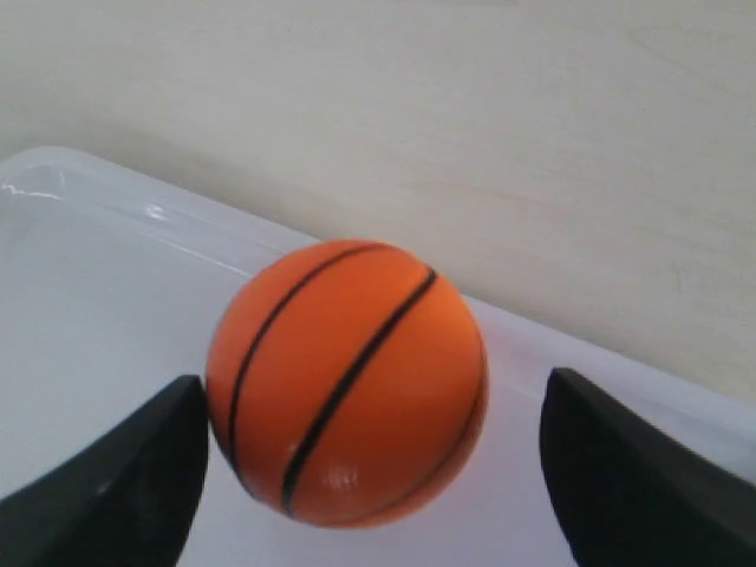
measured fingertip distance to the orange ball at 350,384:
3cm
